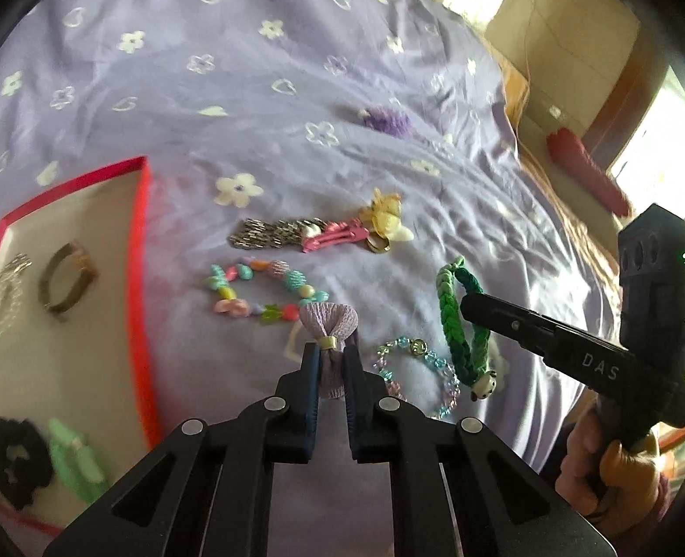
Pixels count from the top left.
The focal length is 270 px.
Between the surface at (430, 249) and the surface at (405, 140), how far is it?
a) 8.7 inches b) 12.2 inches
a) 8.7 inches
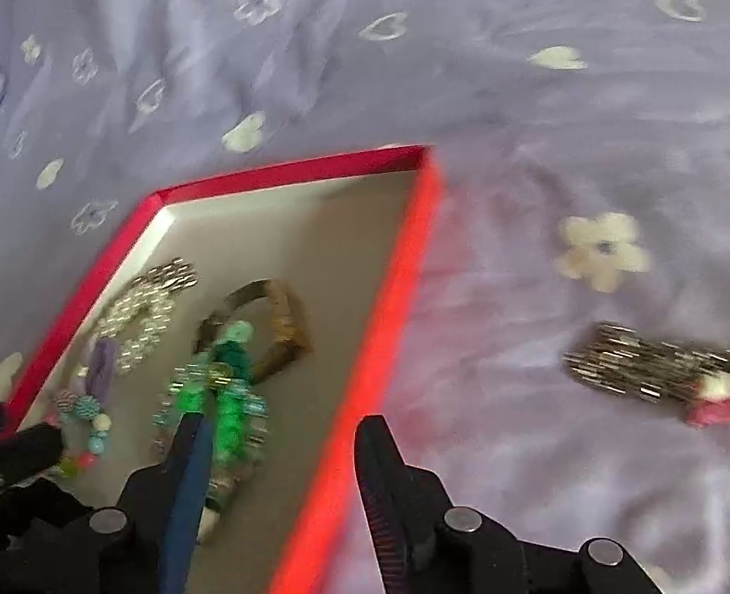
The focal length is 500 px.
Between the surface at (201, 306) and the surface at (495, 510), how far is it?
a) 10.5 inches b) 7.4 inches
b) 7.4 inches
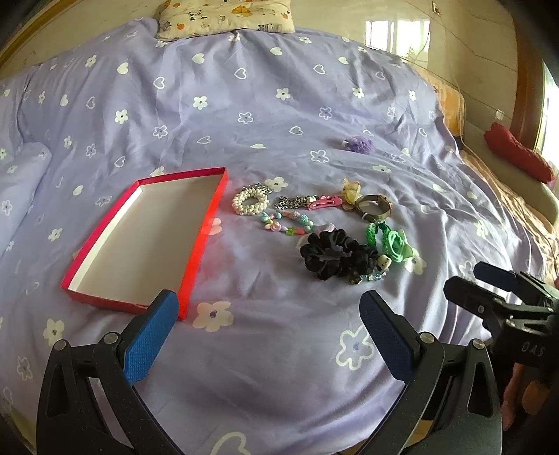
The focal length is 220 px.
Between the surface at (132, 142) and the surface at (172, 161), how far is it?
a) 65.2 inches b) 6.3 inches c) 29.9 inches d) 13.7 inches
b) 6.3 inches
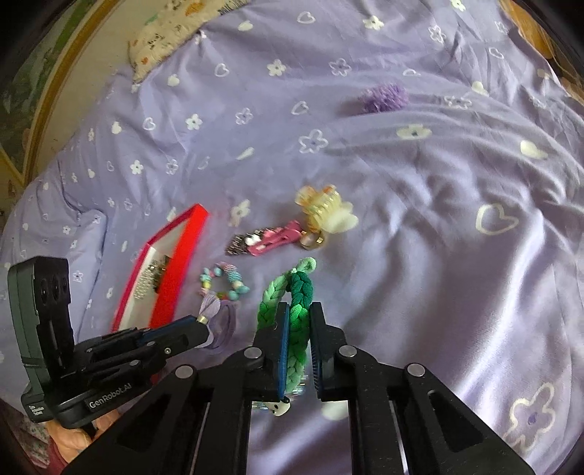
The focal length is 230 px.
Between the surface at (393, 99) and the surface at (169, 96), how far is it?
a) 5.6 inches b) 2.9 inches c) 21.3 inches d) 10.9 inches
c) 21.3 inches
